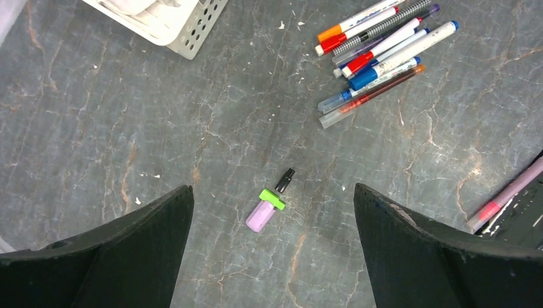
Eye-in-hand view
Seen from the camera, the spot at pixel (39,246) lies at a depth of 416 millimeters.
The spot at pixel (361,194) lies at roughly 134 millimeters from the camera.
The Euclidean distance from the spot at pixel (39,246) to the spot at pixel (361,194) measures 504 millimeters.
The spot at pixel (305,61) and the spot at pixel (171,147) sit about 217 millimeters from each other.
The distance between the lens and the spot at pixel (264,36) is 367 millimeters.
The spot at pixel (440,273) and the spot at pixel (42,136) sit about 525 millimeters from each other.
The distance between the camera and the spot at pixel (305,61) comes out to 361 millimeters.
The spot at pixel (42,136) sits 412 millimeters from the camera.
